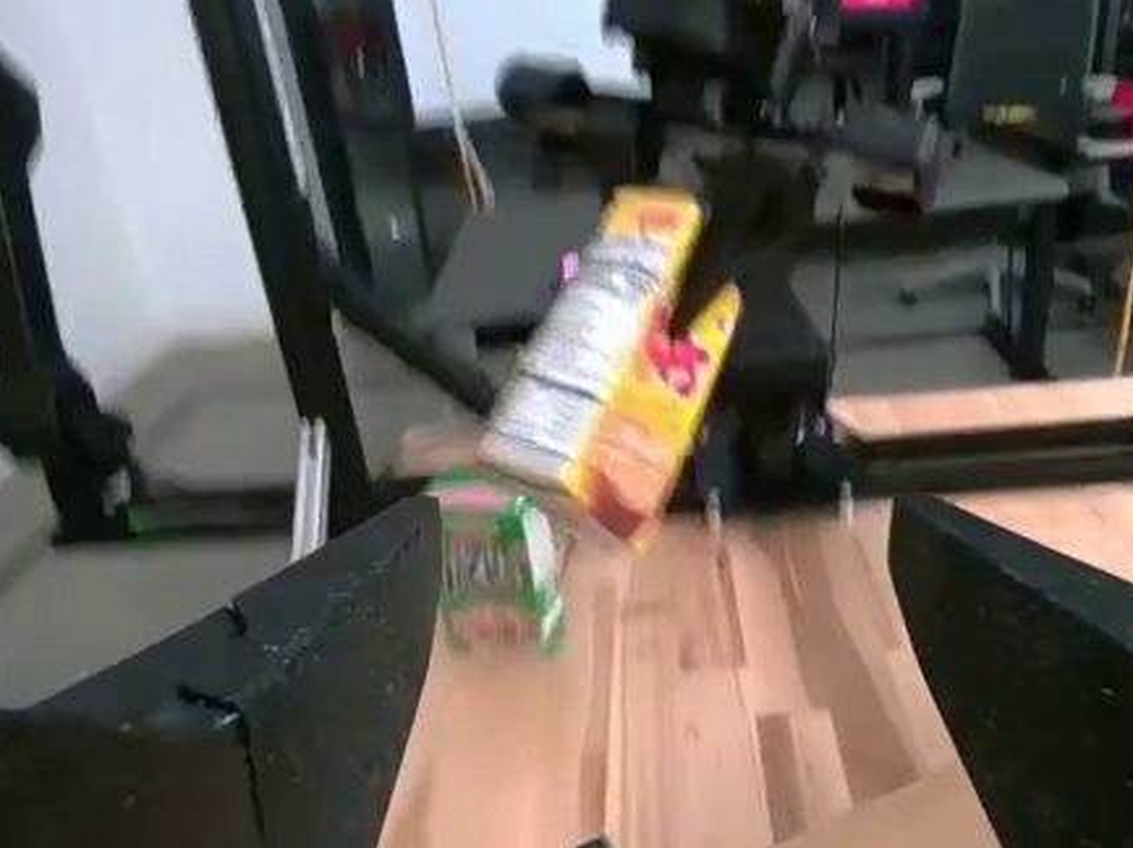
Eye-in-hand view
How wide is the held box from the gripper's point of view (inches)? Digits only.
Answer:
2.8
